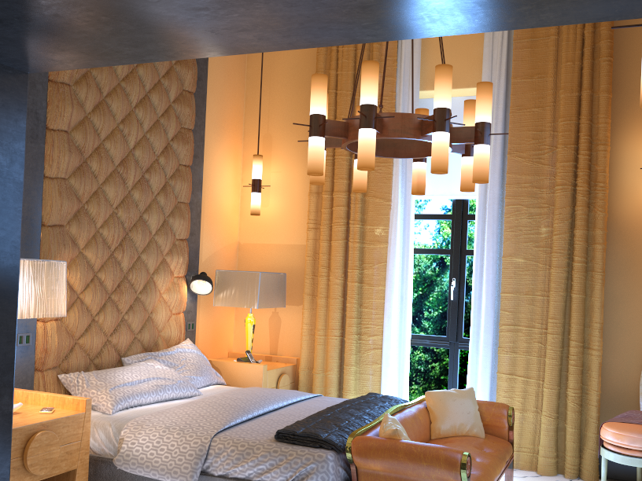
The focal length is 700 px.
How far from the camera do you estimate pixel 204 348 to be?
19.7ft

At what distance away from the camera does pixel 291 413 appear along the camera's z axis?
4.26m

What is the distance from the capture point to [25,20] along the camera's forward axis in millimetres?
2083

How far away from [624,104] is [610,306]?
152 cm

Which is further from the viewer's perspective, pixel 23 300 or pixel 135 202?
pixel 135 202

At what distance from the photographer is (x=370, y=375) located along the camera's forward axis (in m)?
5.74

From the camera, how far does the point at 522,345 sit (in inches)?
207

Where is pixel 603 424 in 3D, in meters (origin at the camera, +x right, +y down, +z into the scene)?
(1.93, 1.26, 4.67)

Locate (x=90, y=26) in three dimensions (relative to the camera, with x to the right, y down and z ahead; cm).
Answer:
(-67, -63, 210)

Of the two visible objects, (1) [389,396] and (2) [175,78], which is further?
(2) [175,78]

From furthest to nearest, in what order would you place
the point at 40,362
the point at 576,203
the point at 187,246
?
the point at 187,246
the point at 576,203
the point at 40,362

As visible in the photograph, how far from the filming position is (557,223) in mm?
5145

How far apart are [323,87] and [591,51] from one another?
8.22ft

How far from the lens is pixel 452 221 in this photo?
5943 mm

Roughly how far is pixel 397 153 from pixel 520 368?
83.4 inches

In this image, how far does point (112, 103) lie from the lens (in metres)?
4.79

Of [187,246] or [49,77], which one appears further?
[187,246]

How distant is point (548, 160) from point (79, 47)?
3.88 meters

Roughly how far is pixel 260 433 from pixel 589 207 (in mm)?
3003

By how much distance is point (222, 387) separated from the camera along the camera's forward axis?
5.33 metres

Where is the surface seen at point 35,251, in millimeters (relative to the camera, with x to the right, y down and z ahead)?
(-1708, 71, 4226)

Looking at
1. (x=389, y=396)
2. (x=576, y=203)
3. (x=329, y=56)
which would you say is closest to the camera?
(x=389, y=396)

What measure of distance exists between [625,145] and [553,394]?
76.2 inches
